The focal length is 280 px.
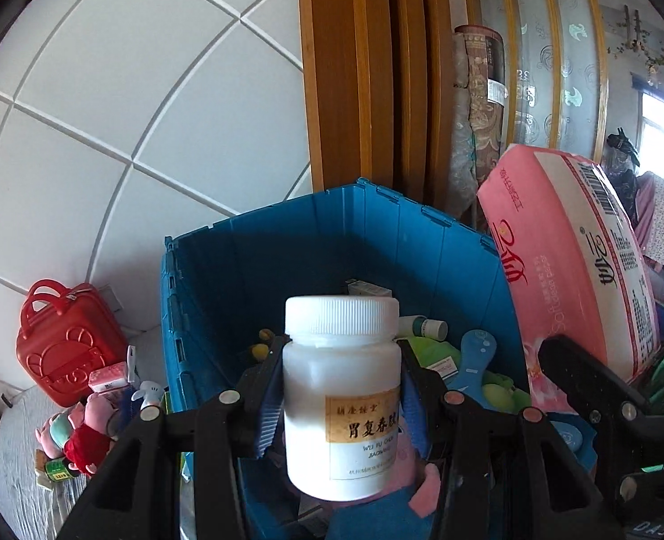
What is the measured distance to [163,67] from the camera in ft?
1.264

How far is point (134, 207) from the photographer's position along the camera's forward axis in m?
0.501

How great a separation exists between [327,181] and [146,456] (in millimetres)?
515

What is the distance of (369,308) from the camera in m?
0.097

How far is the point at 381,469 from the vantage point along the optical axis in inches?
3.45

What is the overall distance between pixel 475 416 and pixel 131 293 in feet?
2.478

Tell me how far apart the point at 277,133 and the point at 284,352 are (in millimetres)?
655

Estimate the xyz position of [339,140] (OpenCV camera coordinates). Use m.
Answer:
(0.013, -0.243, 0.480)

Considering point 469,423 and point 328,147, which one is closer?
point 469,423

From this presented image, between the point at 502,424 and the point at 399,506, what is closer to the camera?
the point at 502,424

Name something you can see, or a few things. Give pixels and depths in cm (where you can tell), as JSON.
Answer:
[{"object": "white plastic pill bottle", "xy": [342, 397], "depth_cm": 8.6}, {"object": "open blue crate", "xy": [295, 250], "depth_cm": 53.7}, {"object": "red toy suitcase", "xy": [67, 344]}, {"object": "pack", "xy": [577, 259]}, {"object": "small bottle", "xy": [425, 327], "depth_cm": 42.4}]

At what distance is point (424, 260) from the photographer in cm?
42.2

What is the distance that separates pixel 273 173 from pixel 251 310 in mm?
362

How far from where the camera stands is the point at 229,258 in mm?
465

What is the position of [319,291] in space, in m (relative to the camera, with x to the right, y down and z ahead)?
(-0.026, 0.048, 0.598)

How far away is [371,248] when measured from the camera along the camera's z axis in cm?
53.7

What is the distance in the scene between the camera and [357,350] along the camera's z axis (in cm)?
9.2

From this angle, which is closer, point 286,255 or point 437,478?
point 437,478
